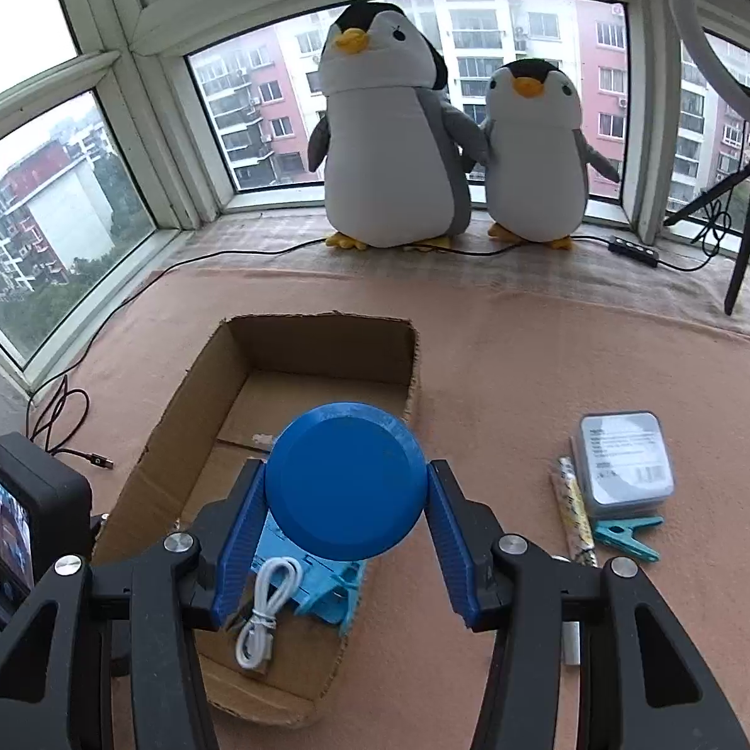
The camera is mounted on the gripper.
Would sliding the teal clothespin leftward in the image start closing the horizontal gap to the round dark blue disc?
yes
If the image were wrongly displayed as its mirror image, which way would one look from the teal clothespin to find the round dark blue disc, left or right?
right
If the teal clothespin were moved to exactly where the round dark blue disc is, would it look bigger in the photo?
yes
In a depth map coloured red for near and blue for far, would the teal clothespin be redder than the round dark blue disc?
no
